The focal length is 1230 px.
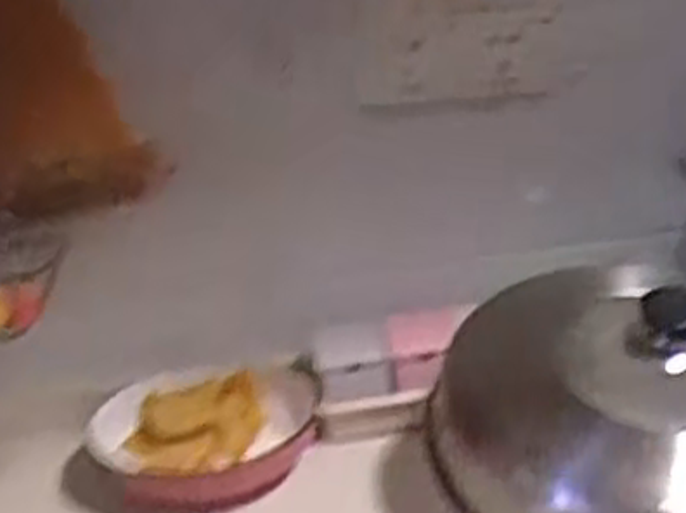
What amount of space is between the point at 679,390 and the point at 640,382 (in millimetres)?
32

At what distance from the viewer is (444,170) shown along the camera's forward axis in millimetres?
1133

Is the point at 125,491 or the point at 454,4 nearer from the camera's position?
the point at 125,491

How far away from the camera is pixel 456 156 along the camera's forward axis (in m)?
1.12

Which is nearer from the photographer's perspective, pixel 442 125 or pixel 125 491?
pixel 125 491

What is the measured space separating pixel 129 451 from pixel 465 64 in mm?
429

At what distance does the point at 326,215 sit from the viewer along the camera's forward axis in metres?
1.14

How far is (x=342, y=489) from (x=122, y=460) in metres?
0.18

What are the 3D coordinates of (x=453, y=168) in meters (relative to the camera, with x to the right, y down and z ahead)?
(0.103, -0.081, 1.133)

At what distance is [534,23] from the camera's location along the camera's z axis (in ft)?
3.55

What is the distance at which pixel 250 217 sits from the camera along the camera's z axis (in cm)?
114.7

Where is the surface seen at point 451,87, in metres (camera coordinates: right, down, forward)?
(0.094, -0.146, 1.058)

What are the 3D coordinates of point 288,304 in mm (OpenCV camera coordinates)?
(-52, 46, 1191)

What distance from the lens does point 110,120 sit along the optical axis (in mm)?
981

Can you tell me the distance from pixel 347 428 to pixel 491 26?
368 mm

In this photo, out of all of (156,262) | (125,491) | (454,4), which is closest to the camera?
(125,491)

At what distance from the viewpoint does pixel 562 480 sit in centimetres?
80.3

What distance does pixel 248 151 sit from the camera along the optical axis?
111.2 centimetres

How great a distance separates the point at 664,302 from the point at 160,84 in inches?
21.23

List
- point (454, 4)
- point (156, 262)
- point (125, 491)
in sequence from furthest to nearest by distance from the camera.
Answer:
1. point (156, 262)
2. point (454, 4)
3. point (125, 491)

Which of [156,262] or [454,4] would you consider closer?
[454,4]

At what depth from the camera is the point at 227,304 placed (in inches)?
47.06

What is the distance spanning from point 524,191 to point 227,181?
0.922 feet
